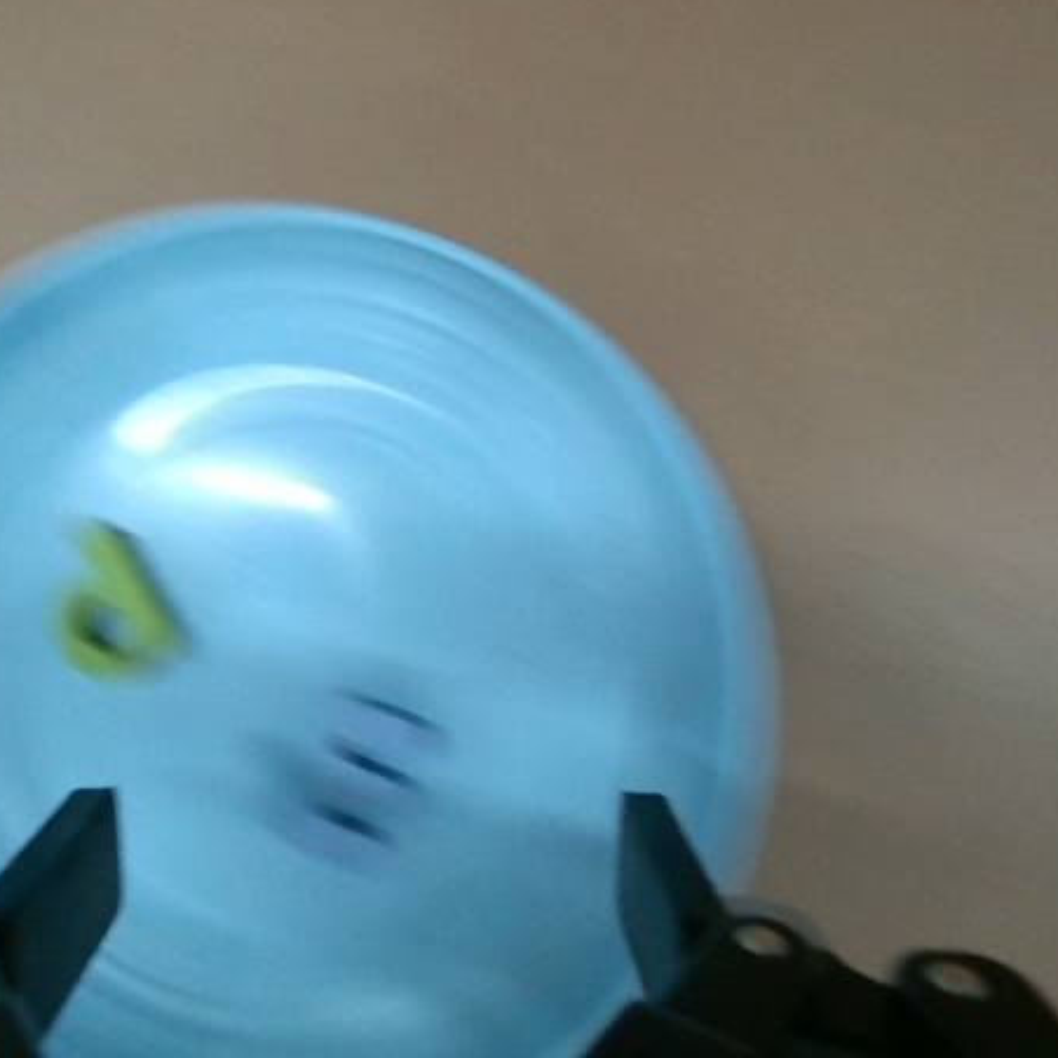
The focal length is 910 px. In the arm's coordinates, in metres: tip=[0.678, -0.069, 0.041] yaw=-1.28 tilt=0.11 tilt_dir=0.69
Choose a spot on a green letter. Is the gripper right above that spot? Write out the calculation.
Green letter: at (113, 611)
Where the gripper would land: (387, 785)
Offset right in the image ≈ -0.061 m
Offset up in the image ≈ 0.040 m
Image right, in the arm's axes = (cos(yaw), sin(yaw)) = (cos(-1.28), sin(-1.28)) = (0.287, -0.958)
Image up, in the arm's axes = (-sin(yaw), cos(yaw)) = (0.958, 0.287)
Move = offset right × image right + offset up × image up = -0.061 × (0.287, -0.958) + 0.040 × (0.958, 0.287) = (0.021, 0.070) m
Target = tip + move = (0.678, -0.069) + (0.021, 0.070) = (0.699, 0.001) m
Distance to move = √(0.021² + 0.070²) = 0.073 m
Lined up (within 0.02 m)? 0.073 ≥ 0.02, so no
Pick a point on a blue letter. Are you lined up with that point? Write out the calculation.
Blue letter: at (362, 763)
Where the gripper would land: (387, 785)
Offset right in the image ≈ -0.006 m
Offset up in the image ≈ 0.005 m
Image right, in the arm's axes = (cos(yaw), sin(yaw)) = (cos(-1.28), sin(-1.28)) = (0.287, -0.958)
Image up, in the arm's axes = (-sin(yaw), cos(yaw)) = (0.958, 0.287)
Move = offset right × image right + offset up × image up = -0.006 × (0.287, -0.958) + 0.005 × (0.958, 0.287) = (0.003, 0.007) m
Target = tip + move = (0.678, -0.069) + (0.003, 0.007) = (0.681, -0.062) m
Distance to move = √(0.003² + 0.007²) = 0.008 m
Lined up (within 0.02 m)? 0.008 < 0.02, so yes
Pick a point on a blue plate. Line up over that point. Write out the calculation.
Blue plate: at (604, 472)
Where the gripper would land: (387, 785)
Offset right in the image ≈ 0.049 m
Offset up in the image ≈ 0.068 m
Image right, in the arm's axes = (cos(yaw), sin(yaw)) = (cos(-1.28), sin(-1.28)) = (0.287, -0.958)
Image up, in the arm's axes = (-sin(yaw), cos(yaw)) = (0.958, 0.287)
Move = offset right × image right + offset up × image up = 0.049 × (0.287, -0.958) + 0.068 × (0.958, 0.287) = (0.079, -0.027) m
Target = tip + move = (0.678, -0.069) + (0.079, -0.027) = (0.757, -0.096) m
Distance to move = √(0.079² + (-0.027)²) = 0.083 m
Already lined up (within 0.02 m)? 0.083 ≥ 0.02, so no
